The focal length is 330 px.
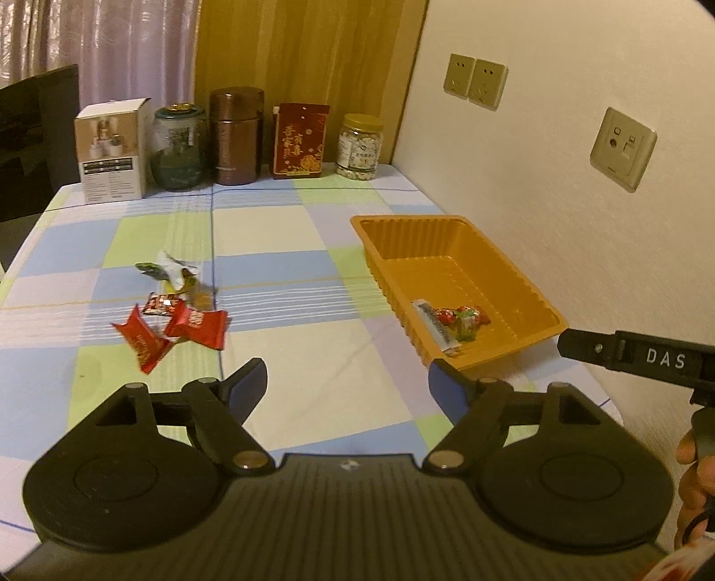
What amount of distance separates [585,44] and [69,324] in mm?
798

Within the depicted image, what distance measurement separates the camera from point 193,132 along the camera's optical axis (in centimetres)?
54.1

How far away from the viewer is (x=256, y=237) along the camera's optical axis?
51.4cm

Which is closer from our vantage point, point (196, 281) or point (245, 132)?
point (196, 281)

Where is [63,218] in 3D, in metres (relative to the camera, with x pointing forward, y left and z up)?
(0.460, 0.543, 0.123)

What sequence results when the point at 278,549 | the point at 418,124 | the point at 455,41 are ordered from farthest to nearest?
1. the point at 418,124
2. the point at 455,41
3. the point at 278,549

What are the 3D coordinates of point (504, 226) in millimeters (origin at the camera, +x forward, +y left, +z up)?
(535, -275, 99)

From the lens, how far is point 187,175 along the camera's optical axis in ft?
1.898

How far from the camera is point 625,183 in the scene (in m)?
0.307

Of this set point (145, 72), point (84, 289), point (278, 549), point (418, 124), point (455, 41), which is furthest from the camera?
point (145, 72)

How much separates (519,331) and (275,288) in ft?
1.109

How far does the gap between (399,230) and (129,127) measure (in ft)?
1.655

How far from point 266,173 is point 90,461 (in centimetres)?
71.9

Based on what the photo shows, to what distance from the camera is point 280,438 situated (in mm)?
277

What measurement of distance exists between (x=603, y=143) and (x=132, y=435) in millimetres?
524

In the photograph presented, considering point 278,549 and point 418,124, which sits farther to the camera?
point 418,124

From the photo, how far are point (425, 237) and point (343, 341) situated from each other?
0.234 m

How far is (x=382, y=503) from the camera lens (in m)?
0.049

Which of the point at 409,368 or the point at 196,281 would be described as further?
the point at 196,281

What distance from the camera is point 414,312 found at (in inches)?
13.33

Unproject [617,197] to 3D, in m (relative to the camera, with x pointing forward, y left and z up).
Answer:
(0.325, -0.357, 0.113)

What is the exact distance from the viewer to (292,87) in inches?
25.17

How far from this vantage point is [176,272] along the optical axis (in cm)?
37.2
